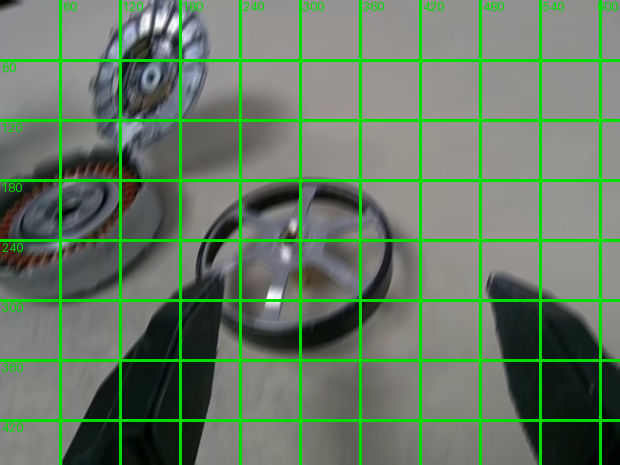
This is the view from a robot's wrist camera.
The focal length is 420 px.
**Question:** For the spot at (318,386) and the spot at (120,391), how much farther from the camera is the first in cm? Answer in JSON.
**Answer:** {"estimate_cm": 8.1}

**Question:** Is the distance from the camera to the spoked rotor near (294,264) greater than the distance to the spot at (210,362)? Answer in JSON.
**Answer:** {"estimate": true}

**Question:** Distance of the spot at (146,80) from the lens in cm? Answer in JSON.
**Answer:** {"estimate_cm": 23.0}

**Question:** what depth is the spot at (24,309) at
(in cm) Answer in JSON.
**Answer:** {"estimate_cm": 19.7}

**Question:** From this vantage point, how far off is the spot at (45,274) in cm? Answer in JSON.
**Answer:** {"estimate_cm": 18.3}

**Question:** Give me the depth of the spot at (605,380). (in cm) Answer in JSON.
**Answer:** {"estimate_cm": 6.6}

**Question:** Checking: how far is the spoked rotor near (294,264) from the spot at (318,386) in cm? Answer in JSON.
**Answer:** {"estimate_cm": 4.5}

